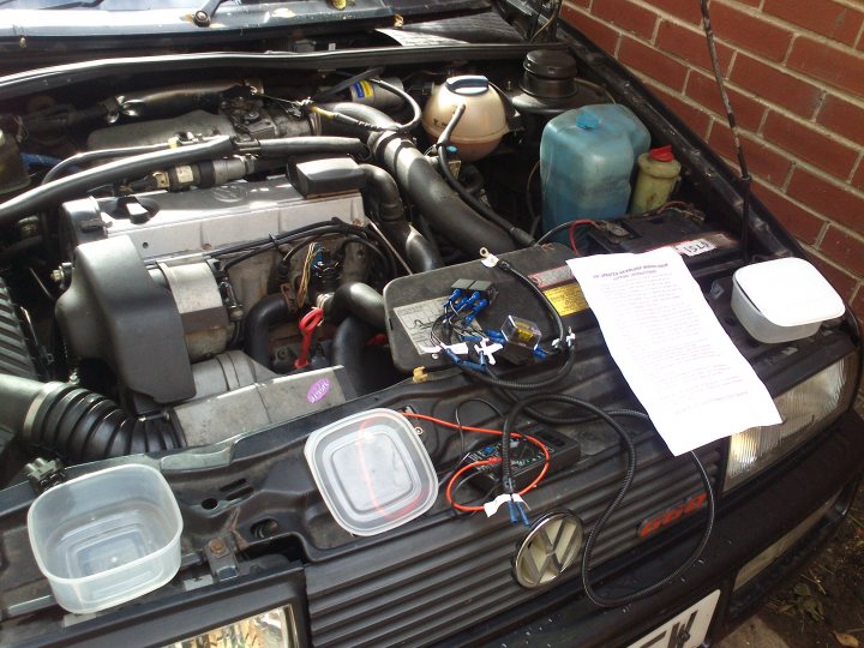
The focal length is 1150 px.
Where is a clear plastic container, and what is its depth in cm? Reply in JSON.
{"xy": [106, 537], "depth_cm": 139.5}
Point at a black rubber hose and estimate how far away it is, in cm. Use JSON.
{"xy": [427, 187], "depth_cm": 192.7}
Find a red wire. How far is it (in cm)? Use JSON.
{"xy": [484, 461], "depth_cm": 150.7}
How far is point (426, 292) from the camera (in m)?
1.713
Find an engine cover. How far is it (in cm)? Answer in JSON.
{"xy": [203, 216], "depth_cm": 178.9}
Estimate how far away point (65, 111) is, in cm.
197.5
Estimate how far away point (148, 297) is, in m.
1.597
